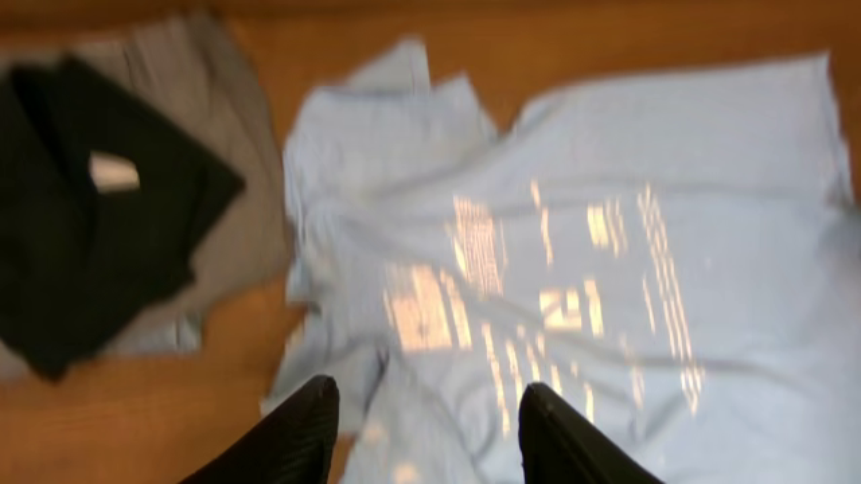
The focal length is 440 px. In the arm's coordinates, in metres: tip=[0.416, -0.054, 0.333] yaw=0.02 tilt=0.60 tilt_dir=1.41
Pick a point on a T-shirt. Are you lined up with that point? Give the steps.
T-shirt: pixel (607, 242)
Going straight down, the gripper lands at: (387, 324)
Error right in the image ≈ 0.233 m
Error up in the image ≈ 0.088 m
Image right, in the arm's axes = (cos(yaw), sin(yaw)) = (cos(0.02), sin(0.02)) = (1.000, 0.020)
Image up, in the arm's axes = (-sin(yaw), cos(yaw)) = (-0.020, 1.000)
Move = error right × image right + error up × image up = 0.233 × (1.000, 0.020) + 0.088 × (-0.020, 1.000) = (0.231, 0.093) m
Target = tip + move = (0.416, -0.054) + (0.231, 0.093) = (0.647, 0.039) m
Distance to move = √(0.231² + 0.093²) = 0.249 m
Lined up (within 0.02 m)? 0.249 ≥ 0.02, so no
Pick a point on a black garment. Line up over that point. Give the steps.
Black garment: pixel (93, 214)
Going straight down, the gripper lands at: (387, 324)
Error right in the image ≈ -0.222 m
Error up in the image ≈ 0.081 m
Image right, in the arm's axes = (cos(yaw), sin(yaw)) = (cos(0.02), sin(0.02)) = (1.000, 0.020)
Image up, in the arm's axes = (-sin(yaw), cos(yaw)) = (-0.020, 1.000)
Move = error right × image right + error up × image up = -0.222 × (1.000, 0.020) + 0.081 × (-0.020, 1.000) = (-0.224, 0.077) m
Target = tip + move = (0.416, -0.054) + (-0.224, 0.077) = (0.192, 0.023) m
Distance to move = √((-0.224)² + 0.077²) = 0.237 m
Lined up before the move (within 0.02 m)? 0.237 ≥ 0.02, so no
